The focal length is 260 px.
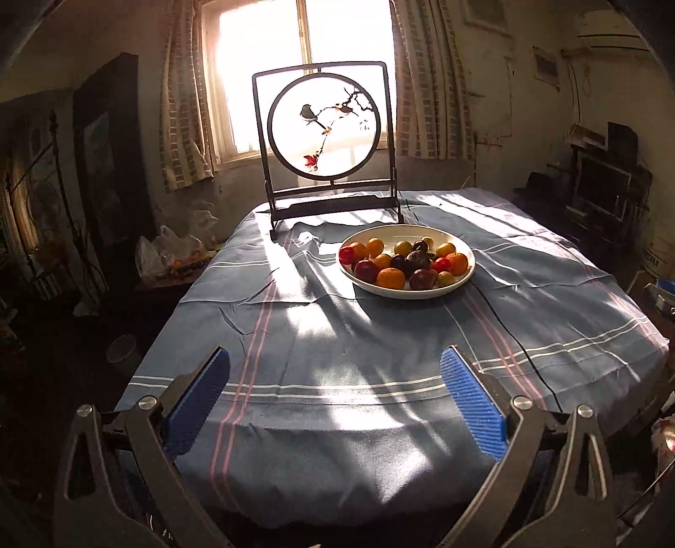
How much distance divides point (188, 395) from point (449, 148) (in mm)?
1382

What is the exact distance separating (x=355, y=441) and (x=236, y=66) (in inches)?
67.67

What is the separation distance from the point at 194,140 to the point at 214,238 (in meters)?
0.545

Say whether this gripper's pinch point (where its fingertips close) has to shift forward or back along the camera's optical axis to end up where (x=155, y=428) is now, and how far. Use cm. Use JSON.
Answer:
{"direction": "back", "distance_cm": 7.7}

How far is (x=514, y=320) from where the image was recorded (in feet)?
1.043

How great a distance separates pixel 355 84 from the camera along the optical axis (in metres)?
0.550

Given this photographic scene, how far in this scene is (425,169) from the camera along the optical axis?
124.1 cm

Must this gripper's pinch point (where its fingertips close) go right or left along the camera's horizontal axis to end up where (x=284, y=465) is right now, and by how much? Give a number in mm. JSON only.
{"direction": "left", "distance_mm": 45}

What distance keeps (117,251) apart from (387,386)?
187.2cm

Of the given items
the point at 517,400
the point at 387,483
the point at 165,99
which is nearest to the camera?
the point at 517,400

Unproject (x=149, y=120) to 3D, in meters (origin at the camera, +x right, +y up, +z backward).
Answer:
(-1.134, 0.958, -1.061)

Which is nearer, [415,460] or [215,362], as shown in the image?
[215,362]

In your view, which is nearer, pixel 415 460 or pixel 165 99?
pixel 415 460

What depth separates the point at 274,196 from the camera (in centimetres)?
67.4

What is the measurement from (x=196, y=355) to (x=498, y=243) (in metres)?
0.653

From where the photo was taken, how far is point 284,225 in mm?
740

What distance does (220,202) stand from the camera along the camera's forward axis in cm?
136.2

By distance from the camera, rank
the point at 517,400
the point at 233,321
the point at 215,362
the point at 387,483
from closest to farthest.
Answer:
the point at 517,400
the point at 215,362
the point at 387,483
the point at 233,321

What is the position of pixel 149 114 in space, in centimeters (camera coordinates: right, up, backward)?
(-113.9, 99.6, -104.2)

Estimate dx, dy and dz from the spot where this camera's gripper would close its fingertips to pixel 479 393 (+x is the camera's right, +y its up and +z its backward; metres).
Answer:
(0.052, -0.007, 0.055)

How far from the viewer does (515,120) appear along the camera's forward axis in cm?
108.5

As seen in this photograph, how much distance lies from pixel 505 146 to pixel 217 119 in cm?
171.9

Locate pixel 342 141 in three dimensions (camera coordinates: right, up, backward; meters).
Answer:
(0.021, 0.362, -0.627)

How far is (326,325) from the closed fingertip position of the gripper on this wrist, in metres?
0.241

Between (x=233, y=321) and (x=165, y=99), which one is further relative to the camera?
(x=165, y=99)

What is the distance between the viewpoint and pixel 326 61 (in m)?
1.062

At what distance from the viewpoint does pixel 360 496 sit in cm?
15.7
